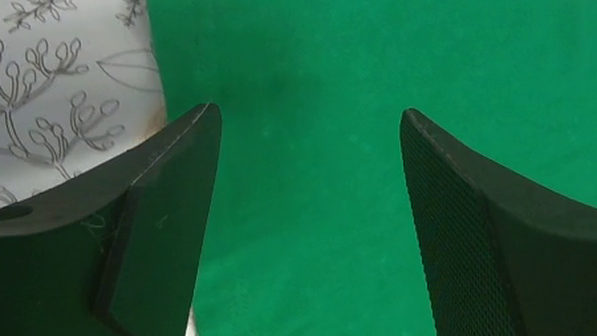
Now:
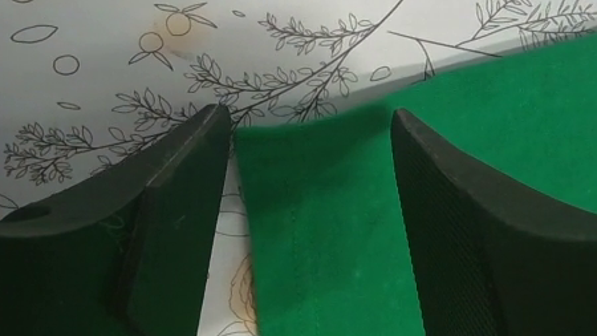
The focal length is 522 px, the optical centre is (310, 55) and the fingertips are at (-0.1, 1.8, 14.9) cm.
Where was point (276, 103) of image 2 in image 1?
out of view
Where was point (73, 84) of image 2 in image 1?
out of view
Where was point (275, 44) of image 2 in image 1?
out of view
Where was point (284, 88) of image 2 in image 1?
out of view
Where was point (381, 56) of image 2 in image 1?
out of view
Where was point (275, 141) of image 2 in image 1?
out of view
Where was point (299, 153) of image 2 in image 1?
[208, 13]
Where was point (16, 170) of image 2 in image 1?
out of view
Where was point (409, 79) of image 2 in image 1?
out of view
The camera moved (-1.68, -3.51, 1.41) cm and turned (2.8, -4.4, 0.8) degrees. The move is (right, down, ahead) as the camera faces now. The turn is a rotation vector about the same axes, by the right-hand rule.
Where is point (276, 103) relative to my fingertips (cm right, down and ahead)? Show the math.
Same point in image 1: out of view, so can't triangulate
Depth by eye ≈ 15.7 cm
Right of the camera = (x - centre x) · depth / focal length = (276 - 310) · 15.7 / 522 = -1.0 cm
Down from the camera = (y - centre y) · depth / focal length = (103 - 55) · 15.7 / 522 = 1.4 cm
From the fingertips = (right, down, depth) - fingertips = (-1.0, 1.4, 15.7) - (-0.1, 1.8, 14.9) = (-0.9, -0.4, 0.8) cm
Would the fingertips close on that exact spot? maybe
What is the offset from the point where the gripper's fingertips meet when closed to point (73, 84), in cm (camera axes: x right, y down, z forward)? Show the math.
Same point in image 1: out of view, so can't triangulate
Depth by eye ≈ 14.1 cm
Right of the camera = (x - centre x) · depth / focal length = (73 - 310) · 14.1 / 522 = -6.4 cm
Down from the camera = (y - centre y) · depth / focal length = (84 - 55) · 14.1 / 522 = 0.8 cm
From the fingertips = (right, down, depth) - fingertips = (-6.4, 0.8, 14.1) - (-0.1, 1.8, 14.9) = (-6.3, -1.0, -0.8) cm
Would the fingertips close on that exact spot? no
